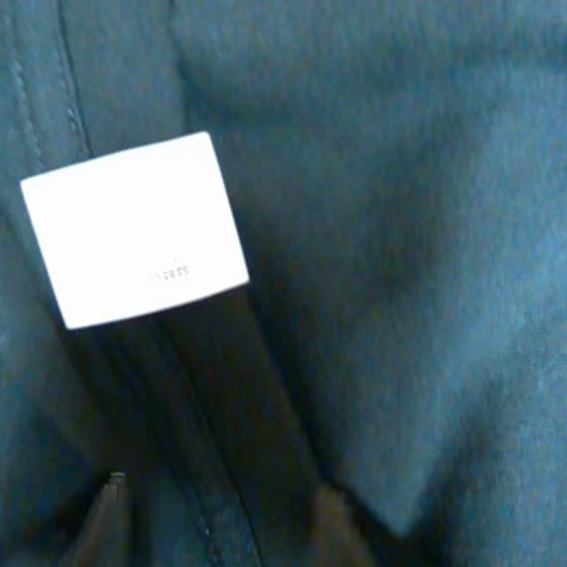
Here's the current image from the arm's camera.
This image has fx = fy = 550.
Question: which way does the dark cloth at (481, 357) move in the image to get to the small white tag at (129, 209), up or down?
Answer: up

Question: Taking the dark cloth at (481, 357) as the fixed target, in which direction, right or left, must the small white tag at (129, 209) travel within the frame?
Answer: right

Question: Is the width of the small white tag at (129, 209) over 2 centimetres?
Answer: yes

